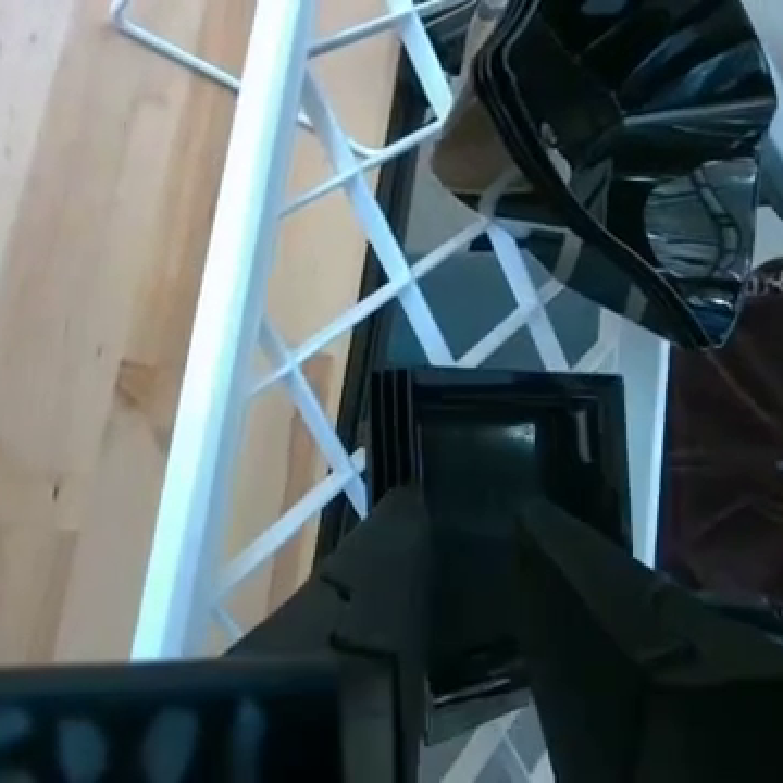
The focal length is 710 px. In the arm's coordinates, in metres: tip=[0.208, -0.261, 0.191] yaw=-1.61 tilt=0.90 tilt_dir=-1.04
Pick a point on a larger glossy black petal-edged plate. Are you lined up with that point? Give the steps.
Larger glossy black petal-edged plate: pixel (647, 131)
Where the gripper would land, going straight down: (50, 490)
Offset right in the picture ≈ 0.060 m
Offset up in the picture ≈ 0.083 m
Picture right, in the arm's axes = (cos(yaw), sin(yaw)) = (cos(-1.61), sin(-1.61)) = (-0.039, -0.999)
Picture up, in the arm's axes = (-sin(yaw), cos(yaw)) = (0.999, -0.039)
Move = offset right · picture right + offset up · picture up = 0.060 · (-0.039, -0.999) + 0.083 · (0.999, -0.039) = (0.081, -0.063) m
Target = tip + move = (0.208, -0.261) + (0.081, -0.063) = (0.289, -0.324) m
Length of the move = √(0.081² + (-0.063)²) = 0.103 m
Lined up (within 0.02 m)? 0.103 ≥ 0.02, so no
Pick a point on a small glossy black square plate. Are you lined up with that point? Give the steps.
Small glossy black square plate: pixel (505, 444)
Where the gripper would land, going straight down: (50, 490)
Offset right in the picture ≈ 0.027 m
Offset up in the picture ≈ 0.013 m
Picture right, in the arm's axes = (cos(yaw), sin(yaw)) = (cos(-1.61), sin(-1.61)) = (-0.039, -0.999)
Picture up, in the arm's axes = (-sin(yaw), cos(yaw)) = (0.999, -0.039)
Move = offset right · picture right + offset up · picture up = 0.027 · (-0.039, -0.999) + 0.013 · (0.999, -0.039) = (0.012, -0.027) m
Target = tip + move = (0.208, -0.261) + (0.012, -0.027) = (0.220, -0.288) m
Length of the move = √(0.012² + (-0.027)²) = 0.030 m
Lined up (within 0.02 m)? 0.030 ≥ 0.02, so no
